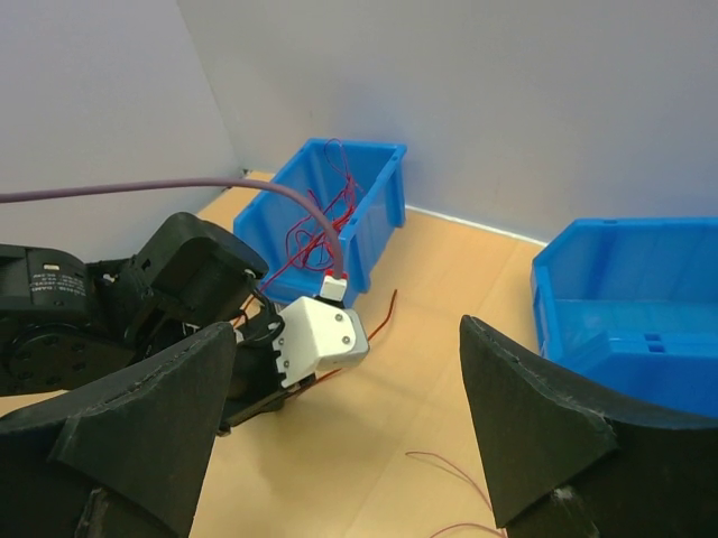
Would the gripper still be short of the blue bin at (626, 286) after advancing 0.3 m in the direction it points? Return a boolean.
False
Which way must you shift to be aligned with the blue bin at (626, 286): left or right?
Right
